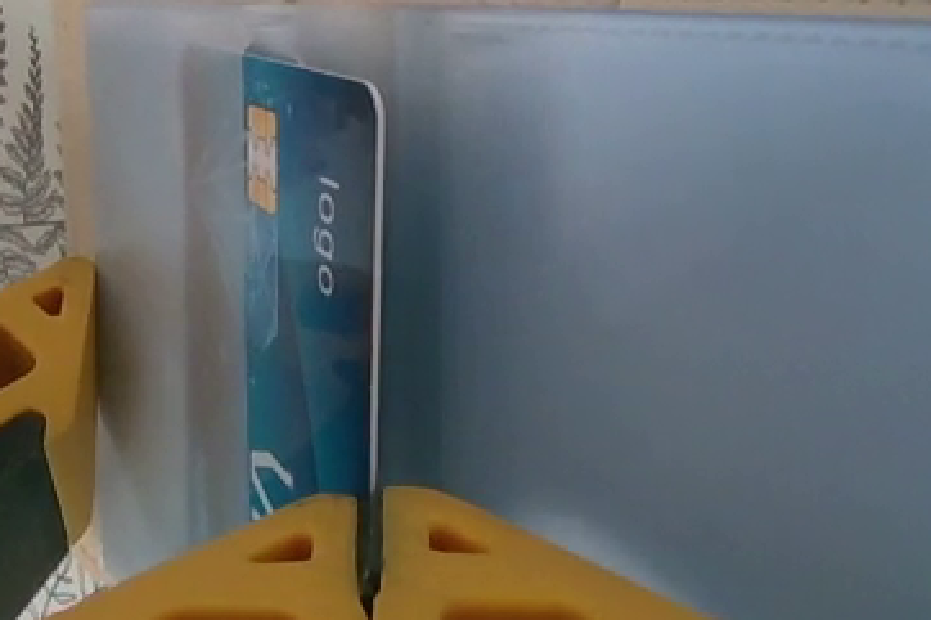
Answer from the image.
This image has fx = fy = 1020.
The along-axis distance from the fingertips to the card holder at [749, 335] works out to 9 mm.
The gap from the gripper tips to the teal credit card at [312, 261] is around 28 mm.
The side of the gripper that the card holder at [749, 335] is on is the right.
